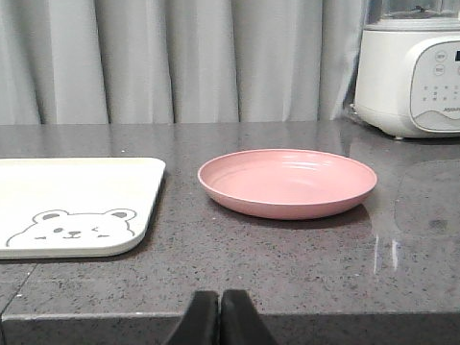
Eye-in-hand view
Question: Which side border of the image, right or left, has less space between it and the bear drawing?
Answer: left

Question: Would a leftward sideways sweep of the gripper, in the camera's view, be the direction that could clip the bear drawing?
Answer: yes

